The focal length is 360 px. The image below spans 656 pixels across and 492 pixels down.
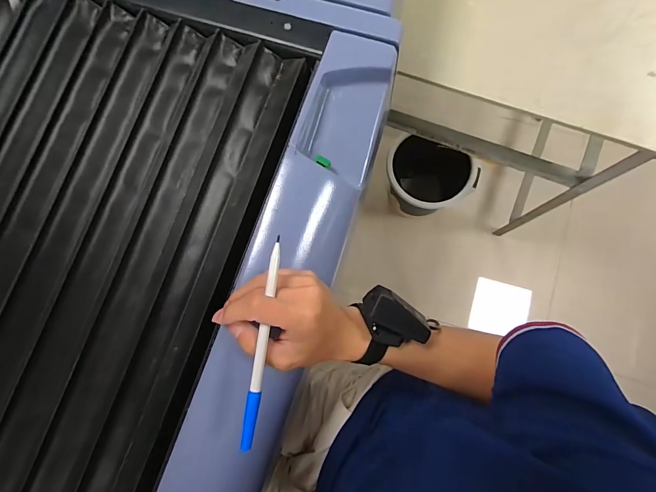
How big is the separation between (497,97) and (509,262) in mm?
814

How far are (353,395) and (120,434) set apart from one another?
298mm

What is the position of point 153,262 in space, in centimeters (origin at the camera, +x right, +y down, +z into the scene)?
(-19.0, 1.7, 38.9)

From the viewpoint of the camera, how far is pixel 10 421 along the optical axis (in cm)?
34.8

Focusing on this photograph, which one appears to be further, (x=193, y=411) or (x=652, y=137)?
(x=652, y=137)

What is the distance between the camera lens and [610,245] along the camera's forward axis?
1470 mm

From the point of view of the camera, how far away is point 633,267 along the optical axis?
143.3 centimetres

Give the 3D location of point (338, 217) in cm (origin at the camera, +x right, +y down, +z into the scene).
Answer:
(1.2, -3.2, 41.0)

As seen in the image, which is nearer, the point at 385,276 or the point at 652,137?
the point at 652,137

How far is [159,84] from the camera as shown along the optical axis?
40.3cm

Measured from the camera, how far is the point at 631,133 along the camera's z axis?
0.57 metres

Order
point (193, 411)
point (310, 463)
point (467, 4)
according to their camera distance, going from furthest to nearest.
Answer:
point (467, 4)
point (310, 463)
point (193, 411)

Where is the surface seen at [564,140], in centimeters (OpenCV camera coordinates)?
(76.4, -34.0, 115.4)

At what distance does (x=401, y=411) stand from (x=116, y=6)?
62.4 centimetres

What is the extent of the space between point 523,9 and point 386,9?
1.354 ft

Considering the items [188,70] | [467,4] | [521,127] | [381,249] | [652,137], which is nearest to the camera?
[188,70]

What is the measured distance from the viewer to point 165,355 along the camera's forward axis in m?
0.37

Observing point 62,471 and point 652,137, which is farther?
point 652,137

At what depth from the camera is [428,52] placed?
62.7 centimetres

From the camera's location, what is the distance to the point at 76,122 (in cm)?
41.6

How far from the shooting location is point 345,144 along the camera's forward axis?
41.7cm

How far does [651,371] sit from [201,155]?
6.026 feet

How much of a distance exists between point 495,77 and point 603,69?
174 mm
